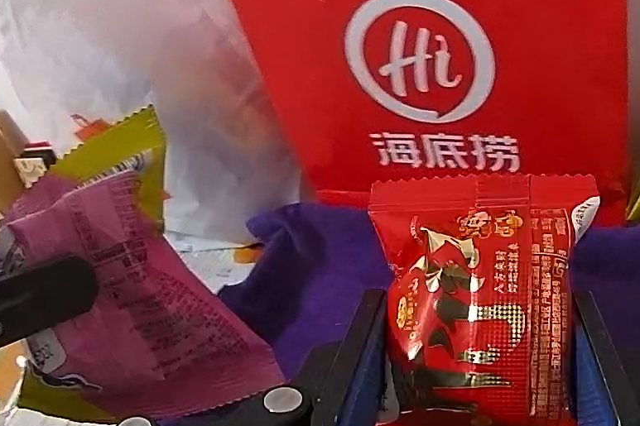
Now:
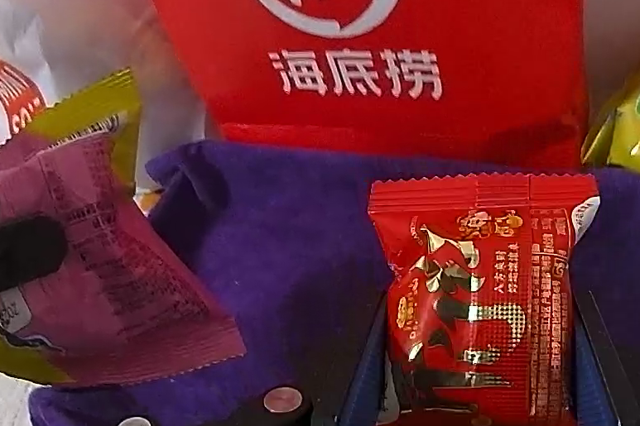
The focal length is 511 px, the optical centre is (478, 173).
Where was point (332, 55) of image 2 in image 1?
[428, 137]
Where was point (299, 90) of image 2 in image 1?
[395, 164]
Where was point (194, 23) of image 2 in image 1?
[304, 105]
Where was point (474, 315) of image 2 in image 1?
moved
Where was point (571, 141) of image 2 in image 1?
[618, 203]
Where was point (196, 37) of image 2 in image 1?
[304, 117]
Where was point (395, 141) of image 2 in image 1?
hidden
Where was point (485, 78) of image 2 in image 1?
[553, 155]
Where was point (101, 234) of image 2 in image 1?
moved
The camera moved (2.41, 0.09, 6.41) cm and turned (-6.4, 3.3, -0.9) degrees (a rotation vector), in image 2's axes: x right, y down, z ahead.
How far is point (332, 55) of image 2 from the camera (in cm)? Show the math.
Same point in image 1: (428, 137)
Lens distortion: too large to triangulate
Estimated depth ≈ 23.6 cm
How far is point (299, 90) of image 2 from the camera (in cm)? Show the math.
Same point in image 1: (395, 164)
Lens distortion: too large to triangulate
Estimated depth ≈ 26.0 cm
